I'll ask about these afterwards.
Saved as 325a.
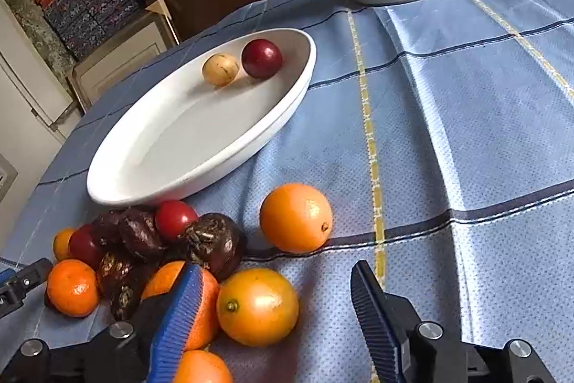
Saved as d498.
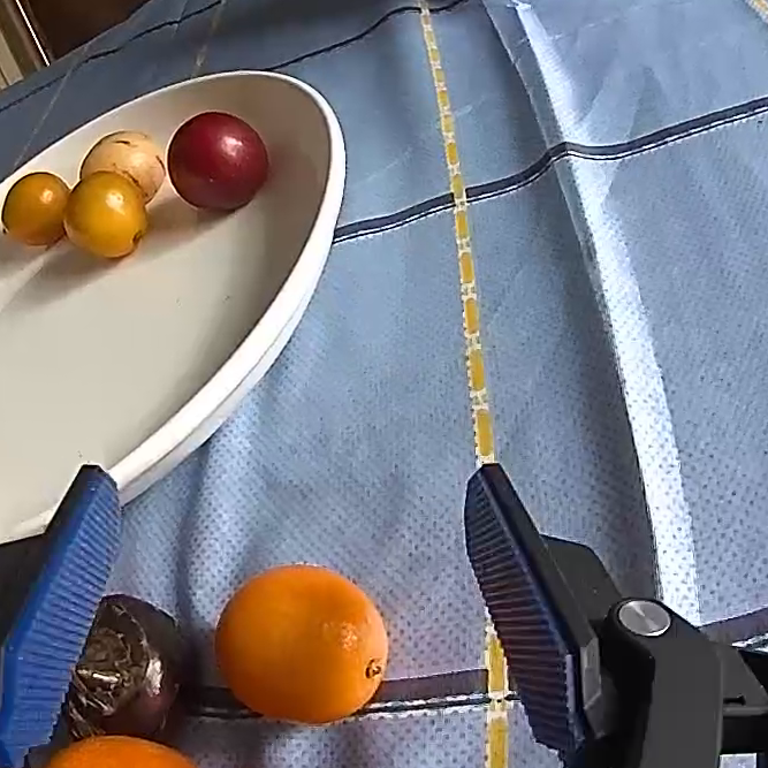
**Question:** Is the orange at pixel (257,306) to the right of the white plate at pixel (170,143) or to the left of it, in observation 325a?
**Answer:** right

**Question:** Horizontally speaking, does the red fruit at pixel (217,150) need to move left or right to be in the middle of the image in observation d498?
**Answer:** right

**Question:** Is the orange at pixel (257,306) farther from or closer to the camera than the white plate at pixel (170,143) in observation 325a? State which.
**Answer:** closer

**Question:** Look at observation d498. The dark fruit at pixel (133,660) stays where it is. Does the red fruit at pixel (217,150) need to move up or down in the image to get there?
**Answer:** down

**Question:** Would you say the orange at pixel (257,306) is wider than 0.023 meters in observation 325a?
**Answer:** yes

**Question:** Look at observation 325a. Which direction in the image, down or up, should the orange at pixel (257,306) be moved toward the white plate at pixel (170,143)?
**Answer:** up

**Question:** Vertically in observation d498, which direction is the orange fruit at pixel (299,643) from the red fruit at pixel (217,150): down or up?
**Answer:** down

